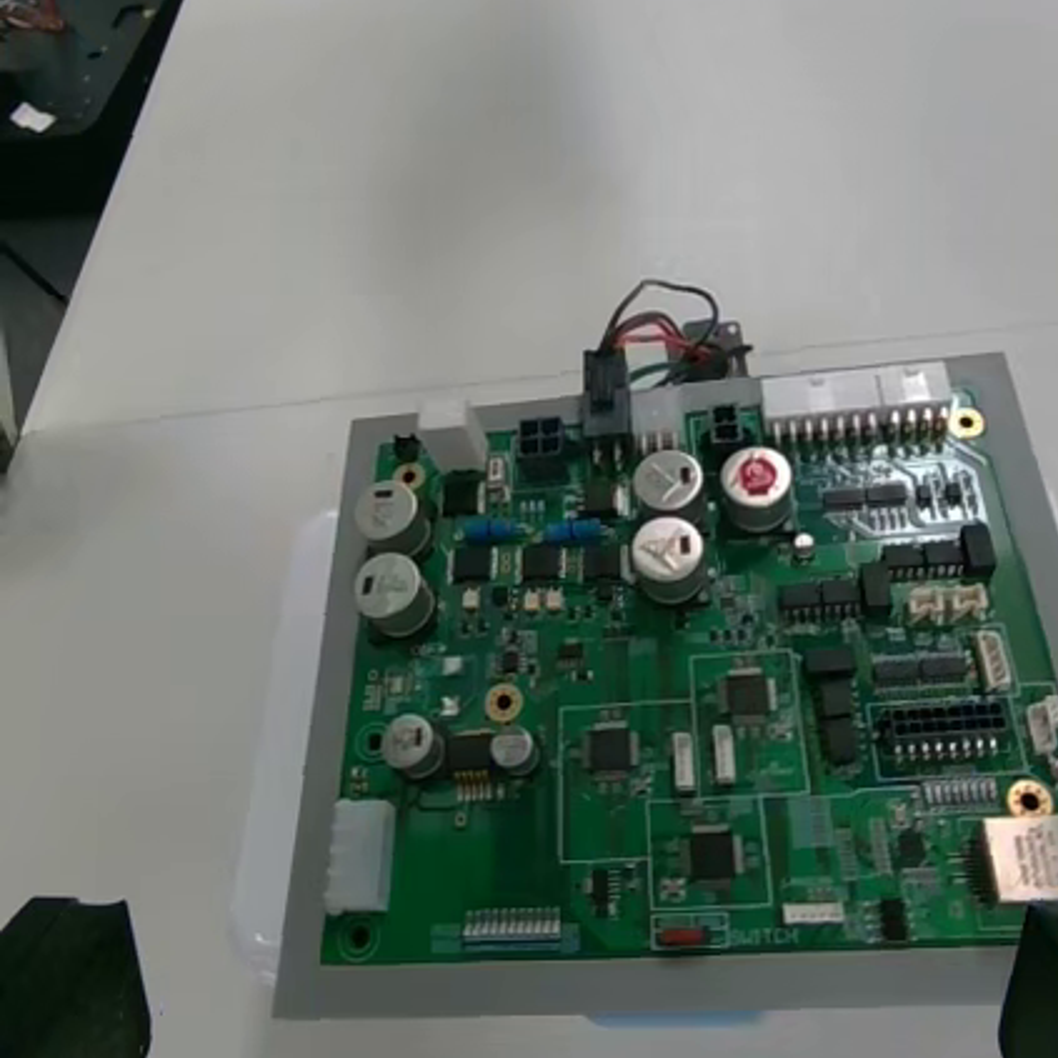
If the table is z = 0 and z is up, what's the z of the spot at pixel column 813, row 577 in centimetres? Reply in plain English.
The spot at pixel column 813, row 577 is 14.1 centimeters above the table.
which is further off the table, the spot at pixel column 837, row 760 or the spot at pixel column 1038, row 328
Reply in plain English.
The one that's higher is the spot at pixel column 837, row 760.
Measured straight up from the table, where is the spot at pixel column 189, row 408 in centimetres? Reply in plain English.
Relative to the table, the height of the spot at pixel column 189, row 408 is 0.0 centimeters.
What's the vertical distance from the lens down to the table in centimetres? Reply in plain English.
The camera is 37.3 centimeters above the table.
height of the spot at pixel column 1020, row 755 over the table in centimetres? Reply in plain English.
The spot at pixel column 1020, row 755 is 14.0 centimeters above the table.
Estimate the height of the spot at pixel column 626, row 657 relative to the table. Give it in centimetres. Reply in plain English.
Measured up from the table, the spot at pixel column 626, row 657 is at 13.9 centimeters.
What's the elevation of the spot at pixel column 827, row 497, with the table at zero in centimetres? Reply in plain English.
Measured up from the table, the spot at pixel column 827, row 497 is at 14.2 centimeters.
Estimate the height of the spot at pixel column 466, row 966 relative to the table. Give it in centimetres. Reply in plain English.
Relative to the table, the height of the spot at pixel column 466, row 966 is 13.7 centimeters.
